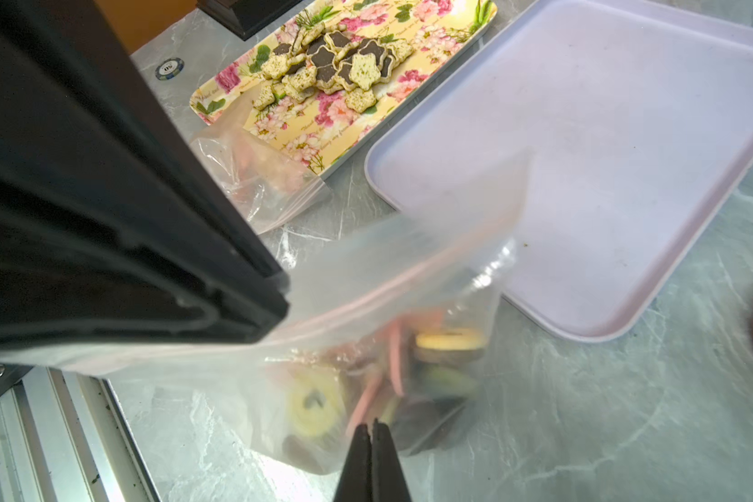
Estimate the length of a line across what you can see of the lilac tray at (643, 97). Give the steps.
Real size ≈ 23.0 cm
Edge pixels: (485, 46), (713, 216)
Apparent size = √((713 − 485)² + (216 − 46)²) = 284 px
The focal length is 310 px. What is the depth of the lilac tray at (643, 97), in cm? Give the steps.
Distance from the camera = focal length × real size ÷ apparent size = 310 × 23.0 ÷ 284 = 25.1 cm
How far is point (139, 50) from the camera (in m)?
0.45
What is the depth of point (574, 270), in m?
0.21
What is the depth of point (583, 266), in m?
0.21
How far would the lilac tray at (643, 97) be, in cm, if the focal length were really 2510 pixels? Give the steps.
Distance from the camera = focal length × real size ÷ apparent size = 2510 × 23.0 ÷ 284 = 203.3 cm
